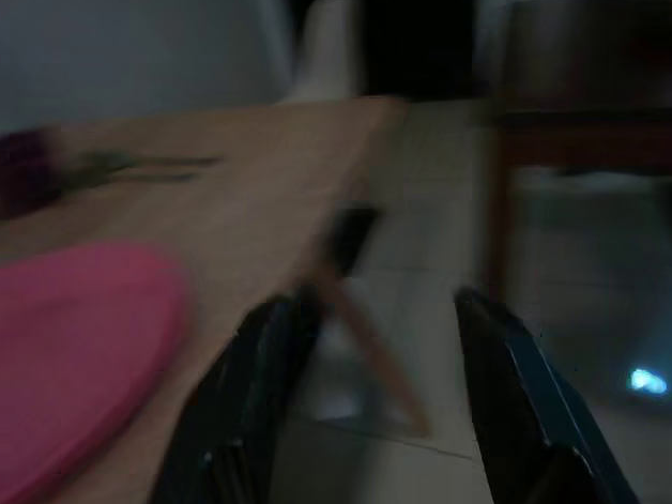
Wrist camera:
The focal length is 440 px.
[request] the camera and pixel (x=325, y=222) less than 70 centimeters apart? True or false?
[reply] true
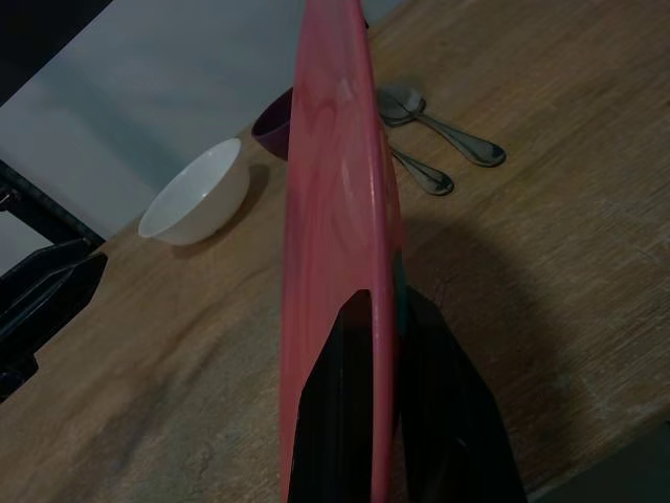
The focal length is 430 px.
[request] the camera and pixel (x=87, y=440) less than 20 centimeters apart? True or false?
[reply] false
